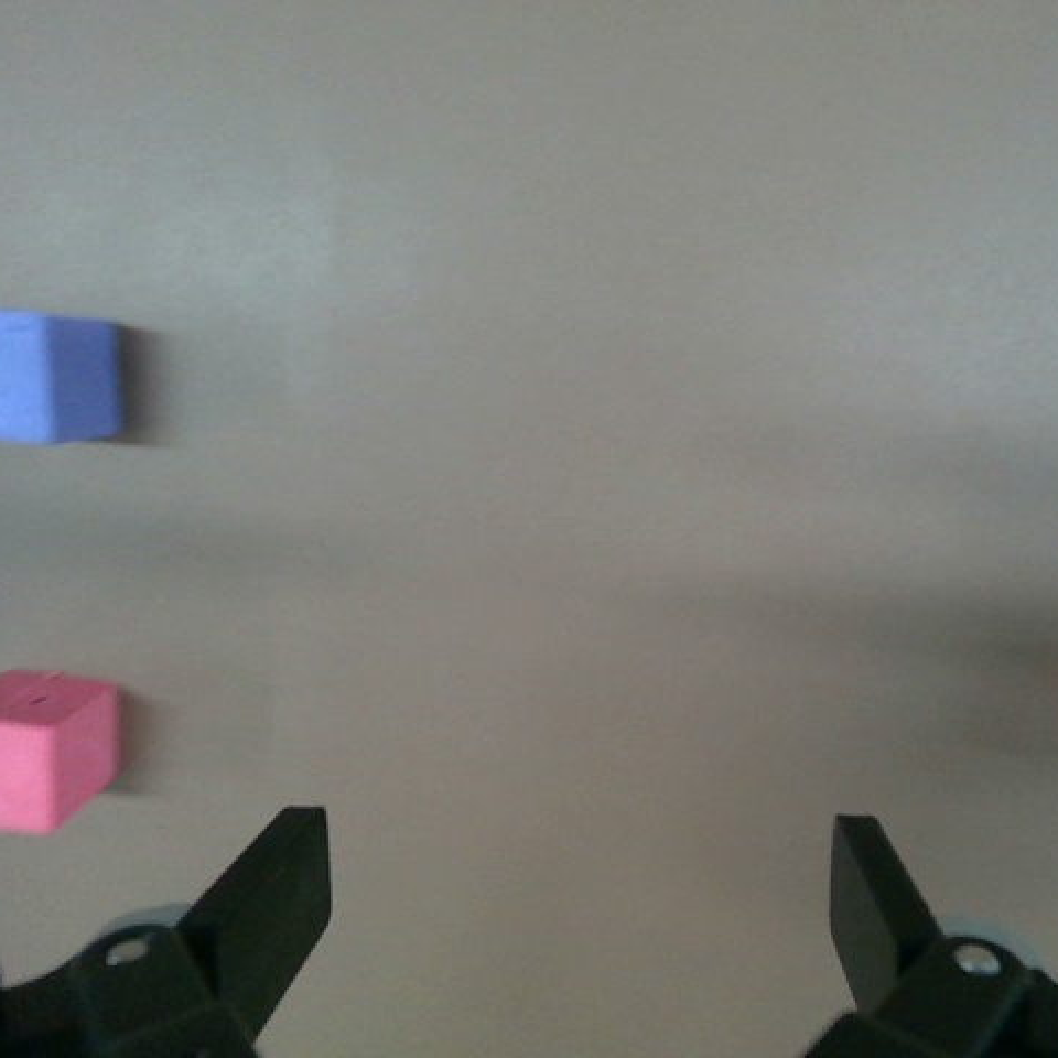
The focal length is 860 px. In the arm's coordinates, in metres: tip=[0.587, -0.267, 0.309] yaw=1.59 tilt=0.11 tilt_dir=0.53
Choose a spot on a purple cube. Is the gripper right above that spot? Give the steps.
Purple cube: at (23, 378)
Where the gripper would land: (587, 548)
Error right in the picture ~ -0.256 m
Error up in the picture ~ 0.099 m
Picture right, in the arm's axes = (cos(yaw), sin(yaw)) = (cos(1.59), sin(1.59)) = (-0.019, 1.000)
Picture up, in the arm's axes = (-sin(yaw), cos(yaw)) = (-1.000, -0.019)
Move = error right * picture right + error up * picture up = -0.256 * (-0.019, 1.000) + 0.099 * (-1.000, -0.019) = (-0.094, -0.258) m
Target = tip + move = (0.587, -0.267) + (-0.094, -0.258) = (0.493, -0.525) m
Distance to move = sqrt((-0.094)**2 + (-0.258)**2) = 0.275 m
Lined up (within 0.02 m)? 0.275 >= 0.02, so no
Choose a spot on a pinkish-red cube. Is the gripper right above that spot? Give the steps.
Pinkish-red cube: at (23, 752)
Where the gripper would land: (587, 548)
Error right in the picture ~ -0.288 m
Error up in the picture ~ -0.086 m
Picture right, in the arm's axes = (cos(yaw), sin(yaw)) = (cos(1.59), sin(1.59)) = (-0.019, 1.000)
Picture up, in the arm's axes = (-sin(yaw), cos(yaw)) = (-1.000, -0.019)
Move = error right * picture right + error up * picture up = -0.288 * (-0.019, 1.000) + (-0.086) * (-1.000, -0.019) = (0.091, -0.286) m
Target = tip + move = (0.587, -0.267) + (0.091, -0.286) = (0.678, -0.553) m
Distance to move = sqrt(0.091**2 + (-0.286)**2) = 0.300 m
Lined up (within 0.02 m)? 0.300 >= 0.02, so no
